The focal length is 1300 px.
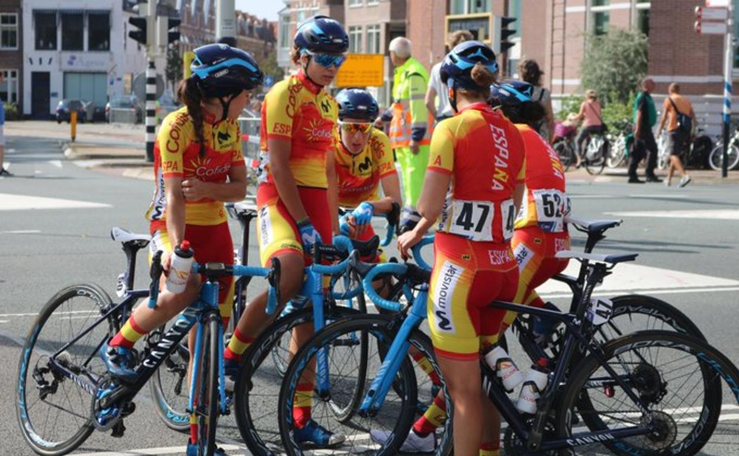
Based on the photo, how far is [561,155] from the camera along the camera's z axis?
98.0 ft

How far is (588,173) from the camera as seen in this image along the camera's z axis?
28406mm

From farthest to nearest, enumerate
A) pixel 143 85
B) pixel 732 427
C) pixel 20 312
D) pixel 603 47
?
pixel 603 47 > pixel 143 85 > pixel 20 312 > pixel 732 427

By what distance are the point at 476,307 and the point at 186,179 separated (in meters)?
1.38

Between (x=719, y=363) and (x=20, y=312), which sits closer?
(x=719, y=363)

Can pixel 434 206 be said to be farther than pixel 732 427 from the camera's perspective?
No

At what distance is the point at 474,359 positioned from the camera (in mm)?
4957

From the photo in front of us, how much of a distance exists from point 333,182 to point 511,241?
42.8 inches

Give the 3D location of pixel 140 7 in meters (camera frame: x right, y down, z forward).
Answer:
(-4.74, -4.56, 26.81)

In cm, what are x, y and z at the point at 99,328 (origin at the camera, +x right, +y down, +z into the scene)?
(-119, 44, 570)

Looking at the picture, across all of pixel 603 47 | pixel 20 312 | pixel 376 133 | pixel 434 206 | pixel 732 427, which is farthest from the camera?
pixel 603 47

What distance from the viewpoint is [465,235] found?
197 inches

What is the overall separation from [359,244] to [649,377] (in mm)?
1356

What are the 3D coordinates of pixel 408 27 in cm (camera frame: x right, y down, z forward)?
(228, -1179, 7631)

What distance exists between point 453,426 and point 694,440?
112 centimetres

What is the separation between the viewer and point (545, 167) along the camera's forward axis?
6324 mm

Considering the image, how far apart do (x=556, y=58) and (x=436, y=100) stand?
34.8 m

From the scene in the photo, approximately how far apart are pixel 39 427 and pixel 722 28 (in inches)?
890

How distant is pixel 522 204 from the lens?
6.27 m

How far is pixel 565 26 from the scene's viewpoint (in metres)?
46.1

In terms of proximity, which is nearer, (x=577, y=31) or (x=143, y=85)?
(x=143, y=85)

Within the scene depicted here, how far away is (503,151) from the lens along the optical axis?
16.5ft

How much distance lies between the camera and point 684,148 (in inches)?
1069
